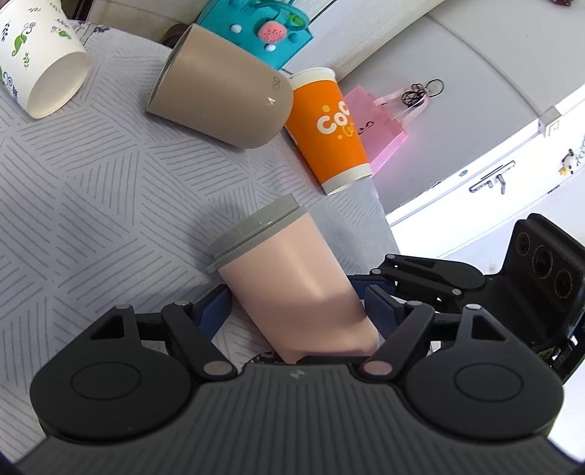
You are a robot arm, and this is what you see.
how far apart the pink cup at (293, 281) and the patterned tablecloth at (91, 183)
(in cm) 12.6
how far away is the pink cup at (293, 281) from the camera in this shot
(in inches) 5.0
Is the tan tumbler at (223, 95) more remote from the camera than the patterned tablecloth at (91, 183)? yes
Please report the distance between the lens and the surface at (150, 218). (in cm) 14.4
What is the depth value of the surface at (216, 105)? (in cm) 17.0
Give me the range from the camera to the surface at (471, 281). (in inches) 6.8
